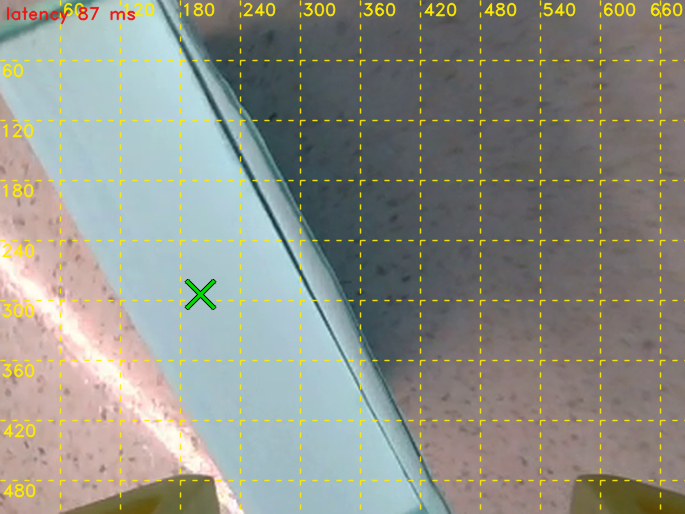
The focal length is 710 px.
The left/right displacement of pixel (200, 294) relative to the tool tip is 4.4 cm to the left.
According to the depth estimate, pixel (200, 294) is 16.4 cm from the camera.
